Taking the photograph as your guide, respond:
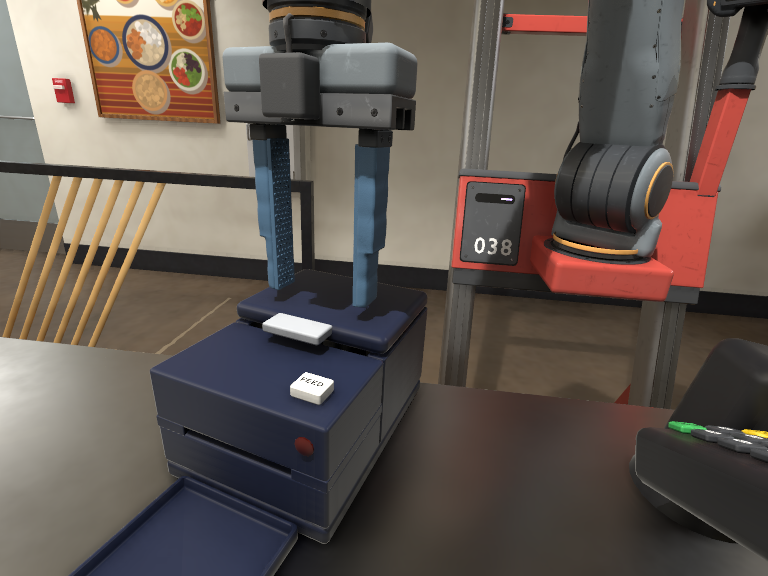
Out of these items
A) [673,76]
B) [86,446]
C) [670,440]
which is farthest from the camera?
[673,76]

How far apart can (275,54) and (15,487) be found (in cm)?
35.1

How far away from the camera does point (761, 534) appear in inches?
6.40

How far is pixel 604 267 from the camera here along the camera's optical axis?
1.888ft

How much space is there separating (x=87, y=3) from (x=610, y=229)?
132.48 inches

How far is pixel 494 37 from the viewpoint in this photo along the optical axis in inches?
28.69

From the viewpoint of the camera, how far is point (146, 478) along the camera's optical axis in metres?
0.31

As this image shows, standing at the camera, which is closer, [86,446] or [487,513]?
[487,513]

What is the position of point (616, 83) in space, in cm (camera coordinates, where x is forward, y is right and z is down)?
(52.8, 29.9, -26.3)

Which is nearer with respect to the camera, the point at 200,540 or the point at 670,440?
the point at 670,440

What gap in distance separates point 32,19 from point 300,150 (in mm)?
1899

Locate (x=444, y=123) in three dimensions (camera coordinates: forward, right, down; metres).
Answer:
(2.698, 0.398, -1.081)

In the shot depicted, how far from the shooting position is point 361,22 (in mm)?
263

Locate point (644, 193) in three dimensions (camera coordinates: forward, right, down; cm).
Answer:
(54.4, 34.5, -12.5)

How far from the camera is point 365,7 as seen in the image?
0.26 metres

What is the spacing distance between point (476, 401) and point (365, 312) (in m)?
0.17

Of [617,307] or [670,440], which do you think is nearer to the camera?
[670,440]

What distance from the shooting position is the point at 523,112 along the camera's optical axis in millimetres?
2621

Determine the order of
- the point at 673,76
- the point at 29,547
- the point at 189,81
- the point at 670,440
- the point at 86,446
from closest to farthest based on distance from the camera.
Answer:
the point at 670,440
the point at 29,547
the point at 86,446
the point at 673,76
the point at 189,81

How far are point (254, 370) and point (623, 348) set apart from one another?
8.461 ft

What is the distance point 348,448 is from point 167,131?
3.16 meters

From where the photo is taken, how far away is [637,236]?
23.33 inches

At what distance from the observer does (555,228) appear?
2.251ft
